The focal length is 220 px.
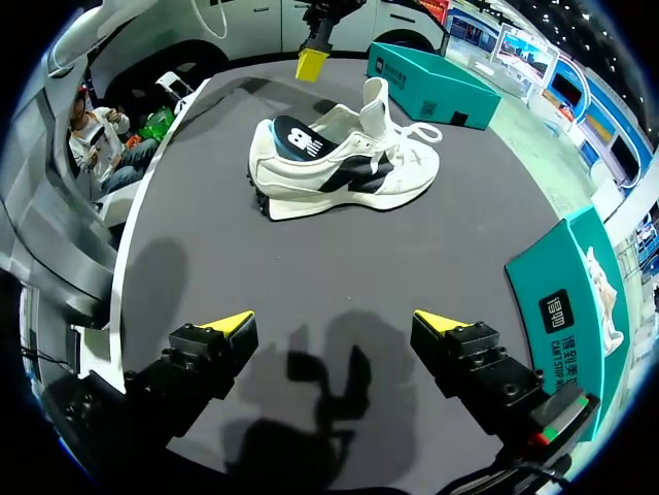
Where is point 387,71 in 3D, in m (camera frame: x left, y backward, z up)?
(-0.166, -0.496, 0.494)

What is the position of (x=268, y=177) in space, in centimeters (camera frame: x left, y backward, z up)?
(7.3, -23.9, 7.0)

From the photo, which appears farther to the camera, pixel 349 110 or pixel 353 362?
pixel 349 110

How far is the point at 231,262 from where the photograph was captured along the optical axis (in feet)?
0.85

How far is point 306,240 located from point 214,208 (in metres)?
0.16

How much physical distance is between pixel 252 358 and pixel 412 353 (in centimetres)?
18.1

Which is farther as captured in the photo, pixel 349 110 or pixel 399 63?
pixel 399 63

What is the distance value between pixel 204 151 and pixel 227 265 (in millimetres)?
278

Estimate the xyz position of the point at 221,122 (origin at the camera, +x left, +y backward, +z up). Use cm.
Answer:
(26.9, -43.2, 28.4)

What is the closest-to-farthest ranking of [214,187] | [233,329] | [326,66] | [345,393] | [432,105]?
[233,329]
[345,393]
[214,187]
[432,105]
[326,66]

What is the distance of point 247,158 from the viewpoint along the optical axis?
1.183 feet

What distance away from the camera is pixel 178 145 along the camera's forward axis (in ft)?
1.28

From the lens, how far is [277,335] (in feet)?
0.72

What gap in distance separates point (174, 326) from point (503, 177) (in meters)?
0.69

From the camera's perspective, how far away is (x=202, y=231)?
0.921ft

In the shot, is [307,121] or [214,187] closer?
[214,187]

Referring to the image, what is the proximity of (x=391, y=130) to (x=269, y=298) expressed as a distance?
0.828 feet

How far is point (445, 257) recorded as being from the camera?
0.28 meters

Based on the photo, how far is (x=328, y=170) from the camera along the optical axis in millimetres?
240

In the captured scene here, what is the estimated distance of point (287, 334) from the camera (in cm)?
22.2

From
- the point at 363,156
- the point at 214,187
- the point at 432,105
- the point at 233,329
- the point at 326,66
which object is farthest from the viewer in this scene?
the point at 326,66

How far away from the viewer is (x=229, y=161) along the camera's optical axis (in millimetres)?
356

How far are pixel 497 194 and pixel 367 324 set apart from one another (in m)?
0.39
